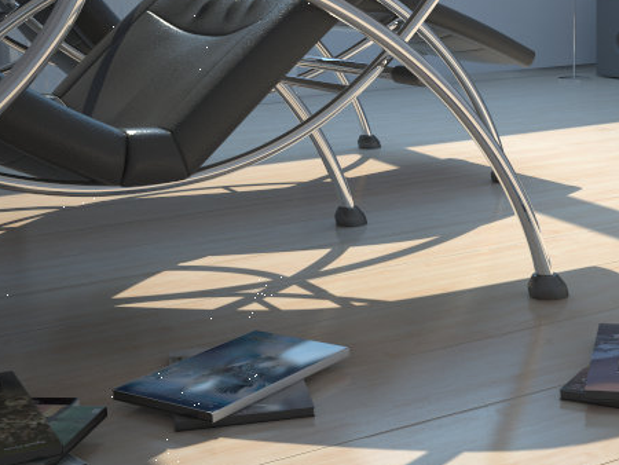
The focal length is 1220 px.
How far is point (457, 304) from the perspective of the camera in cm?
220

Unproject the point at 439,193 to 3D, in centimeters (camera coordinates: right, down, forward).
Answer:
(34, -10, 321)

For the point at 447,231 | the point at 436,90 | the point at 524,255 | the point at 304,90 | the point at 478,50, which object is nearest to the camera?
the point at 436,90

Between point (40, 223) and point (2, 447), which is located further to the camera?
point (40, 223)

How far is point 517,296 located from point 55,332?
0.82 metres

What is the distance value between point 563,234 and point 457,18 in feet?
2.65

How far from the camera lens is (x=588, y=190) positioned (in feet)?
10.4

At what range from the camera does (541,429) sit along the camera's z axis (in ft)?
5.31

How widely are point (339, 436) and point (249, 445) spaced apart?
12cm

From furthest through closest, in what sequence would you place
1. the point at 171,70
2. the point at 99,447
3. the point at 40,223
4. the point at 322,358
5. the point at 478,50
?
the point at 478,50, the point at 40,223, the point at 171,70, the point at 322,358, the point at 99,447

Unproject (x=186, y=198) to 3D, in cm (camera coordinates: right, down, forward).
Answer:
(-32, -9, 328)

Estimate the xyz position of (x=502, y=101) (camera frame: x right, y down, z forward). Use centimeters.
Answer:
(82, -56, 509)

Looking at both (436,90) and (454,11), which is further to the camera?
(454,11)

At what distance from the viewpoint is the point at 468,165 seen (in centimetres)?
360

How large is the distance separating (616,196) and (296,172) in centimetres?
98

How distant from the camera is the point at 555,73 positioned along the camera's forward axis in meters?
6.09

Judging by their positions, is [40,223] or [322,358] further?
[40,223]

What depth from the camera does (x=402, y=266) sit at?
8.18ft

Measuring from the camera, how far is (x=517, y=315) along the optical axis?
2120 millimetres

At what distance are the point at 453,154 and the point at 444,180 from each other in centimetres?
44

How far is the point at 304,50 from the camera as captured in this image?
1954 millimetres

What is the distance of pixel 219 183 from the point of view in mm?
3478

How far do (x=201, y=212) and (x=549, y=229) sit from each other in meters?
0.89
